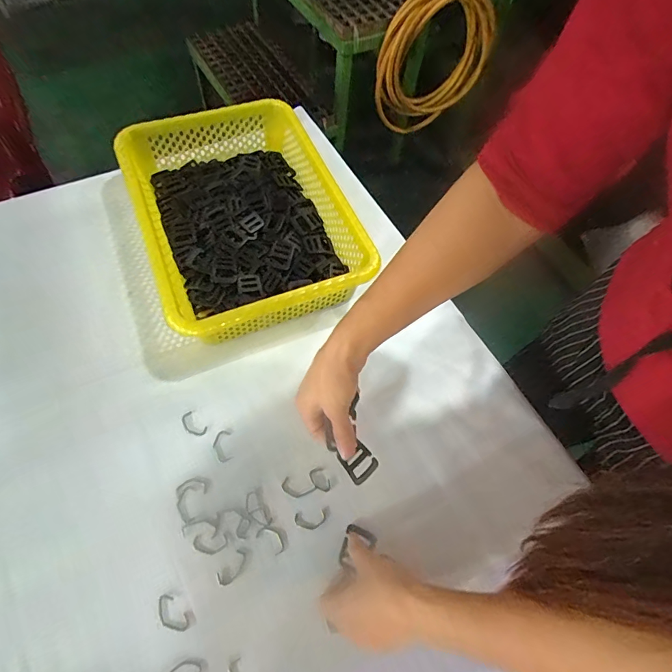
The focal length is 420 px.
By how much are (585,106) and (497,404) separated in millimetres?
359

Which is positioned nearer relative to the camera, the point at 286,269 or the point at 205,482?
the point at 205,482

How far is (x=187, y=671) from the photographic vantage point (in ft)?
1.239

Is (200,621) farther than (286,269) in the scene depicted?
No

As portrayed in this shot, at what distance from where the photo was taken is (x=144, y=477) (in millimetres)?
450

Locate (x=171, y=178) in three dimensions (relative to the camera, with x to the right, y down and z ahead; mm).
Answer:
(-251, -241, 647)

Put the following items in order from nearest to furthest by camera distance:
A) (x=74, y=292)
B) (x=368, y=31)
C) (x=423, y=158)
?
(x=74, y=292) → (x=368, y=31) → (x=423, y=158)

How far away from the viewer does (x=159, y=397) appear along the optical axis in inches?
19.56

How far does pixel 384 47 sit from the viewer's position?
3.843 ft

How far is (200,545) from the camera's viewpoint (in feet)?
1.400

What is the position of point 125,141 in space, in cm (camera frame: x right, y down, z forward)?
(-29.0, -26.8, 58.4)

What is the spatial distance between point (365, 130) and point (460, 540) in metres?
1.518

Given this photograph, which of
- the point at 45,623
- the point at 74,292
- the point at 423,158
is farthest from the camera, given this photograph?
the point at 423,158

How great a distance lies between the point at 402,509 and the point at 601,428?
24.4cm

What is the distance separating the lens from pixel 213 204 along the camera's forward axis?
1.998ft

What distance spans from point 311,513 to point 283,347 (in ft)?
0.665

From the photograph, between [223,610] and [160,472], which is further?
[160,472]

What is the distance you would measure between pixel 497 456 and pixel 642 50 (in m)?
0.402

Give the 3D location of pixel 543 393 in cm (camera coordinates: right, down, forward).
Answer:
(29.6, 8.1, 60.3)

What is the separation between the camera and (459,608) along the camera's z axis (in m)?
0.296

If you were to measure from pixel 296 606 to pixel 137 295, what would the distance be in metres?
0.416

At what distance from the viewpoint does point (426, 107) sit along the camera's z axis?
141.8cm

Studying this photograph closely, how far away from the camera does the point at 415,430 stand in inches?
19.88
